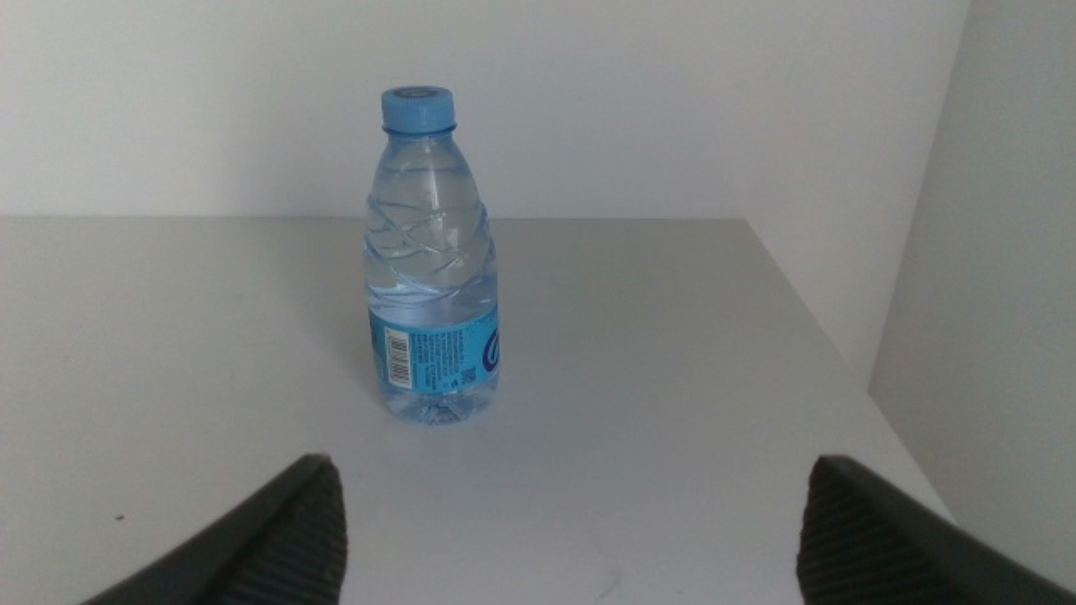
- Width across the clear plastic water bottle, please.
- The clear plastic water bottle: about 6.2 centimetres.
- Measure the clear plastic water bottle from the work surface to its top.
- It's 17.2 centimetres tall.
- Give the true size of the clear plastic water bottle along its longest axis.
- around 16.5 centimetres
